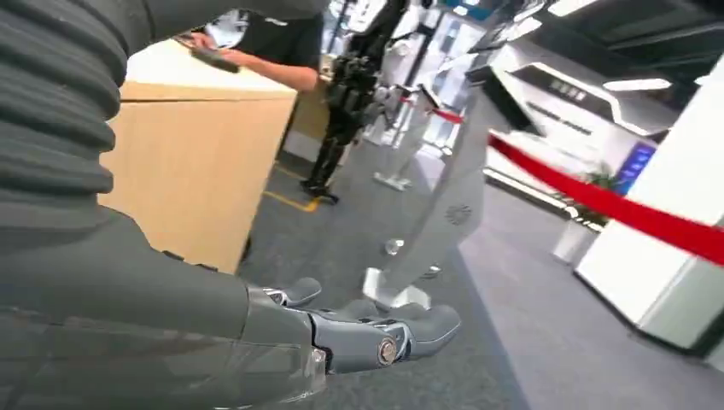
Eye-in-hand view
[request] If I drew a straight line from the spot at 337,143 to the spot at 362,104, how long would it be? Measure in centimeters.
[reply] The spot at 337,143 and the spot at 362,104 are 31.8cm apart.
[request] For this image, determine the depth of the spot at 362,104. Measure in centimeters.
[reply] The z-distance from the camera to the spot at 362,104 is 220.4cm.
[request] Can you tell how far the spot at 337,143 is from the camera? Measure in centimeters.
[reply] From the viewpoint of this photo, the spot at 337,143 is 239.6cm away.
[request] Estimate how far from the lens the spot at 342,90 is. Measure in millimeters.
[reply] From the viewpoint of this photo, the spot at 342,90 is 2211mm away.
